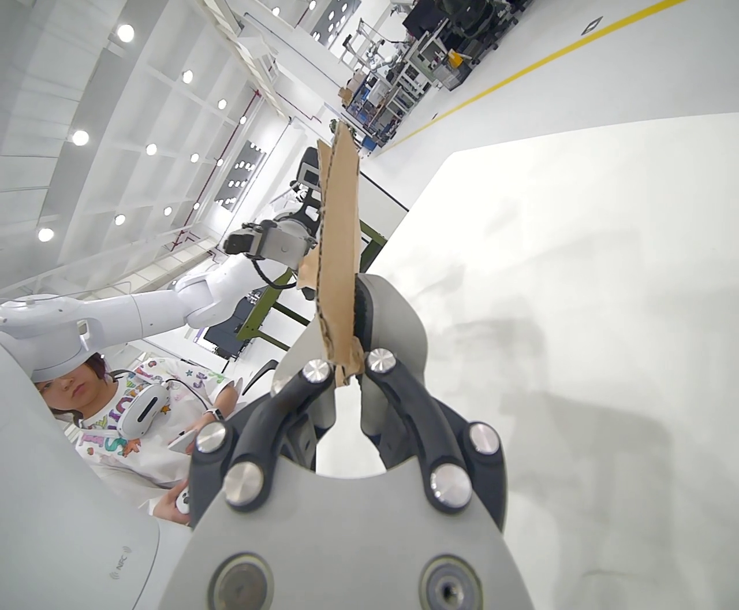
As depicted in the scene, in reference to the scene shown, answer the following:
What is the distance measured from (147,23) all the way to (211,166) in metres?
2.726

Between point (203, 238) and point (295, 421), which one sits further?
point (203, 238)

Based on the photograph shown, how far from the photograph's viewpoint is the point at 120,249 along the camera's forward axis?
4.620 m

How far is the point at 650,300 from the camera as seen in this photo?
17.2cm

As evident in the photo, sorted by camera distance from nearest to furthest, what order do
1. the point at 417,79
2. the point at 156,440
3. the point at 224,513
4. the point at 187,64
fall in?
the point at 224,513 → the point at 156,440 → the point at 417,79 → the point at 187,64

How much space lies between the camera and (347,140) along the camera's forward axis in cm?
9.9

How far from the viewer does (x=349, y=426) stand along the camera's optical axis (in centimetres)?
42.4

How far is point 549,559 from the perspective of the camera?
0.147 m

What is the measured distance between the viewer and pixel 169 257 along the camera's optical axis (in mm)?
5475

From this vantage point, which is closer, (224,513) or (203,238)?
(224,513)

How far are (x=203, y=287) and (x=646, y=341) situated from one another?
65.5 cm

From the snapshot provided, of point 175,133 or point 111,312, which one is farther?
point 175,133

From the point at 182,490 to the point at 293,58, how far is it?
5016 mm

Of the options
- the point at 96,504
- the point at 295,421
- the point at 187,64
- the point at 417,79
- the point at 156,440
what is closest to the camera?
the point at 295,421

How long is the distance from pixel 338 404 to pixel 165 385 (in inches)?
24.86

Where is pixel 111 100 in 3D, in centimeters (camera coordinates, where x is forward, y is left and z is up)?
(344.9, 351.6, 259.5)

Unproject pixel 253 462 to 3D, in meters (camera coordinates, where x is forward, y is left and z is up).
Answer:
(0.061, 0.026, -0.040)

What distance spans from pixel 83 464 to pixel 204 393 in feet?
1.696

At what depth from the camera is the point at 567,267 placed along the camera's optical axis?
241 millimetres

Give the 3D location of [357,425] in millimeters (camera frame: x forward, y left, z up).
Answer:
(404, 13, -201)

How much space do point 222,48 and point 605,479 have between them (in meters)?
6.655

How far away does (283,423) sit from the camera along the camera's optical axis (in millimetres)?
72

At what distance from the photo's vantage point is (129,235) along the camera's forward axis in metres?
4.826
